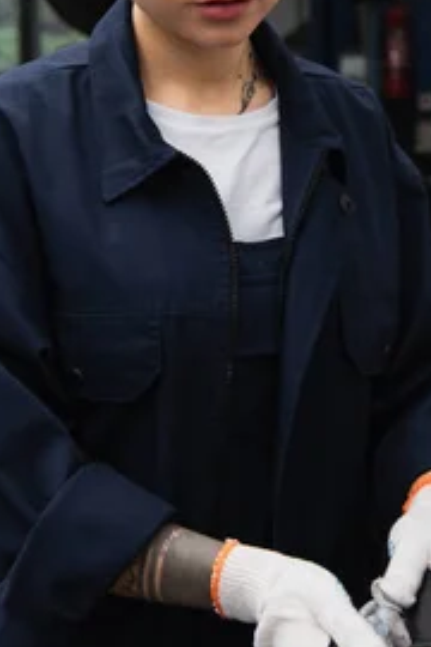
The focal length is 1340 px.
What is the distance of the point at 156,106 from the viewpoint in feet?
3.71

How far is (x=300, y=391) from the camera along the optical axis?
1098 millimetres

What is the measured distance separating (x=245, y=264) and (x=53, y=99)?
0.21 meters

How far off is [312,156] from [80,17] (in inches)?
106

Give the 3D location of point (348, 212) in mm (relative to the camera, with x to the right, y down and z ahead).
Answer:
(114, -95, 1138)

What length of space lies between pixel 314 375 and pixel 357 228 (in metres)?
0.13

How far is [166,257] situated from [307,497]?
0.79 feet

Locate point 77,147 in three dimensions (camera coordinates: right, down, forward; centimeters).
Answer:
(-11, -14, 108)

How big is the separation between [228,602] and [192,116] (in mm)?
402

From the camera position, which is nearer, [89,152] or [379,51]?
[89,152]

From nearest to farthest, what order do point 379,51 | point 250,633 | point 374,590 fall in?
1. point 374,590
2. point 250,633
3. point 379,51

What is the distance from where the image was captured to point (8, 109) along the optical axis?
3.53 feet

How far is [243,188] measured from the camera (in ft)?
3.69

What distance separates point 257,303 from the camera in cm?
110

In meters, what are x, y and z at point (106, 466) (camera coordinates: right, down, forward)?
(-0.08, 0.11, 1.04)

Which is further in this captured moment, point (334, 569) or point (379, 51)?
point (379, 51)

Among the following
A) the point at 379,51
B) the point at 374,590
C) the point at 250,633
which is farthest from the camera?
the point at 379,51

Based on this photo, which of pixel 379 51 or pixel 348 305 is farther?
pixel 379 51

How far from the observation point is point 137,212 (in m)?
1.07

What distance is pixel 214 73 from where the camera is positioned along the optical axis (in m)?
1.13

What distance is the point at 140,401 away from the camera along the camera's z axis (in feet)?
3.60

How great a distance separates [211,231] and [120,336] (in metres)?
0.11

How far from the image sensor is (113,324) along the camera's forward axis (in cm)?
107
